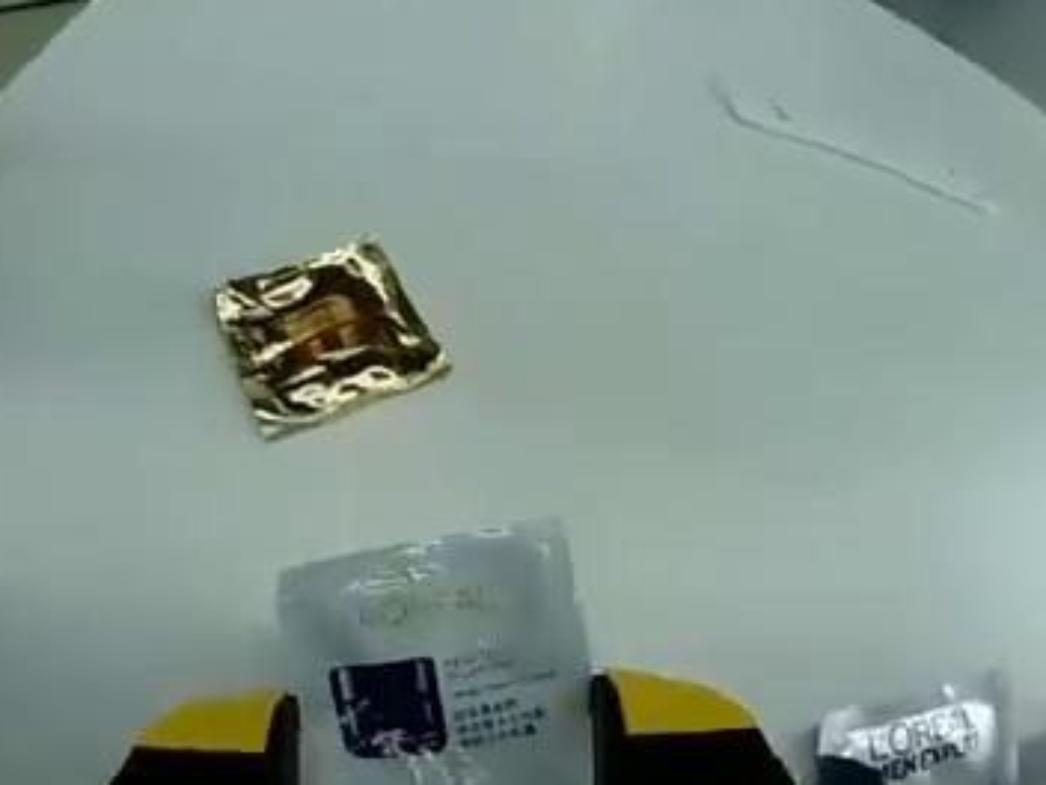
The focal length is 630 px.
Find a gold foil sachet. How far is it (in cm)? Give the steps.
Location: (328, 337)
Edge pixels: (234, 366), (411, 303)
Apparent size = sqrt((411 - 234)**2 + (366 - 303)**2) = 188 px
Real size ~ 6.4 cm
Distance from the camera = focal length * real size / apparent size = 630 * 6.4 / 188 = 21.4 cm
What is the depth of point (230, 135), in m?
0.264
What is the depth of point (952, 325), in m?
0.264
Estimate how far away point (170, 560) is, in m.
0.164
